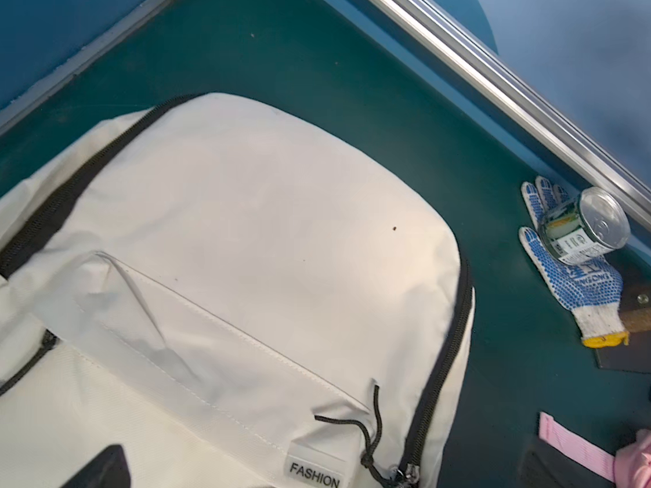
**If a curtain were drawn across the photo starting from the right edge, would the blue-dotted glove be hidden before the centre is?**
yes

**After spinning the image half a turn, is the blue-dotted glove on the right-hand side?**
no

